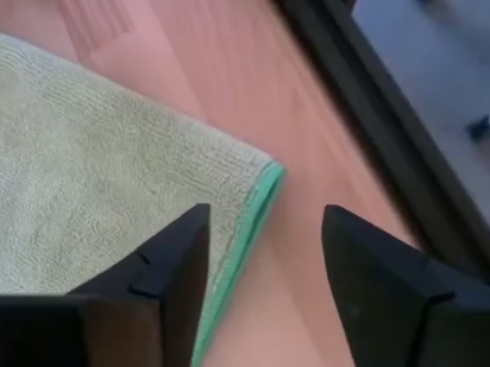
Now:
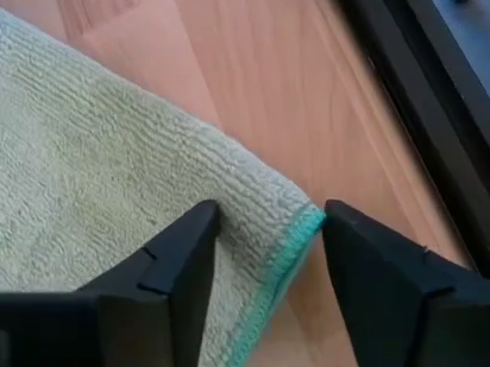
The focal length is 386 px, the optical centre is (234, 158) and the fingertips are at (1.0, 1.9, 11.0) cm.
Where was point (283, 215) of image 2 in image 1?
[253, 171]
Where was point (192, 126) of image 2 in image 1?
[181, 116]
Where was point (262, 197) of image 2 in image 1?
[237, 162]
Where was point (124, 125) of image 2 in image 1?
[130, 121]
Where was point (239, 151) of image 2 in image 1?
[218, 131]
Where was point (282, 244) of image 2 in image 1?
[255, 188]
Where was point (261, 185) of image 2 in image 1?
[235, 153]
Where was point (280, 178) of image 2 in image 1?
[249, 148]
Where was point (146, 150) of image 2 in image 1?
[147, 137]
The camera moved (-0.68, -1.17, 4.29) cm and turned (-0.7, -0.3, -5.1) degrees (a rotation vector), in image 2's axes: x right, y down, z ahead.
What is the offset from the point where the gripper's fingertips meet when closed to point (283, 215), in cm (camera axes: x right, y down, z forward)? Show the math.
Same point in image 1: (253, 171)
Lens distortion: small
Corrected for the turn = (253, 171) rotated by (0.7, 0.3, 5.1) degrees = (254, 168)
Shift in y = 168 - 215 = -47 px
Pixels from centre = 168 - 158 = 10 px
Depth = (focal length * move down - pixels from centre * move ahead) / shift = (386 * (-1.17) - 10 * 4.29) / (-47) = (-451.62 - 42.9) / (-47) = -494.52 / (-47) = 10.5 cm
Right of the camera = (x - centre x) * depth / focal length = (283 - 234) * 10.5 / 386 = 1.3 cm
Down from the camera = (y - centre y) * depth / focal length = (215 - 158) * 10.5 / 386 = 1.6 cm
Offset = (right, down, depth) - fingertips = (1.3, 1.6, 10.5) - (1.0, 1.9, 11.0) = (0.3, -0.3, -0.5) cm
Between the fingers? yes
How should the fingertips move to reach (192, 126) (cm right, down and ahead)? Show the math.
Same point in image 1: (181, 116)
Lens distortion: small
Corrected for the turn = (181, 116) rotated by (0.7, 0.3, 5.1) degrees = (187, 107)
Shift in y = 107 - 126 = -19 px
Pixels from centre = 107 - 158 = -51 px
Depth = (focal length * move down - pixels from centre * move ahead) / shift = (386 * (-1.17) - (-51) * 4.29) / (-19) = (-451.62 - (-218.79)) / (-19) = -232.83 / (-19) = 12.3 cm
Right of the camera = (x - centre x) * depth / focal length = (192 - 234) * 12.3 / 386 = -1.3 cm
Down from the camera = (y - centre y) * depth / focal length = (126 - 158) * 12.3 / 386 = -1.0 cm
Offset = (right, down, depth) - fingertips = (-1.3, -1.0, 12.3) - (1.0, 1.9, 11.0) = (-2.3, -2.9, 1.3) cm
Between the fingers? no
